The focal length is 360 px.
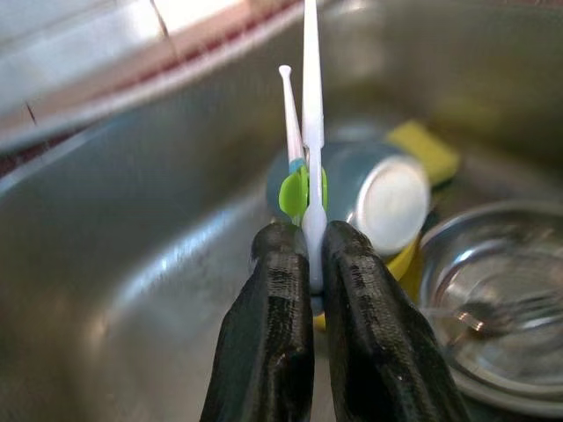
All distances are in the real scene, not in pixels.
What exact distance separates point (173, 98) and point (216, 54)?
0.045m

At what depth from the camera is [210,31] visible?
0.905ft

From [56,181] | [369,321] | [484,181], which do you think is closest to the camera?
[369,321]

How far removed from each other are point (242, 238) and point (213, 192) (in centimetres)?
4.8

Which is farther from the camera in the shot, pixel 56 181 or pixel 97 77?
pixel 97 77

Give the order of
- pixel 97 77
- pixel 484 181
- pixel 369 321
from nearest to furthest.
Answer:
1. pixel 369 321
2. pixel 97 77
3. pixel 484 181

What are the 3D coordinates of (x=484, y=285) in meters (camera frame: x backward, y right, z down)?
(-0.237, 0.136, 0.050)

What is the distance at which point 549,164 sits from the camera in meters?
0.271

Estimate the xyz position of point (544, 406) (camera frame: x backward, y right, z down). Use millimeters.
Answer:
(-189, 140, 105)

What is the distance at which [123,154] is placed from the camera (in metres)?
0.244

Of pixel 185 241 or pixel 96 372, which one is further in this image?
pixel 185 241

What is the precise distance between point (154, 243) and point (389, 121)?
0.806ft

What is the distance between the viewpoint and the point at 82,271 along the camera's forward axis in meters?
0.253

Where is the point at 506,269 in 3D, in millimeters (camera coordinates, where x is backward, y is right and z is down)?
(-240, 153, 40)

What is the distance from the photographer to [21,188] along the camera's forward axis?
215mm

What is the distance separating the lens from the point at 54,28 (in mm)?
258

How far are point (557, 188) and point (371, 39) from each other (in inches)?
7.54

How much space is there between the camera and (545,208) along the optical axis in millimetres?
235

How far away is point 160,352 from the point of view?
272 millimetres

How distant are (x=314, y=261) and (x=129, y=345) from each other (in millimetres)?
237

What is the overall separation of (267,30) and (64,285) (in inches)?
9.21

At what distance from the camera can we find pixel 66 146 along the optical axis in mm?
223

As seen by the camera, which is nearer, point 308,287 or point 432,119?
point 308,287
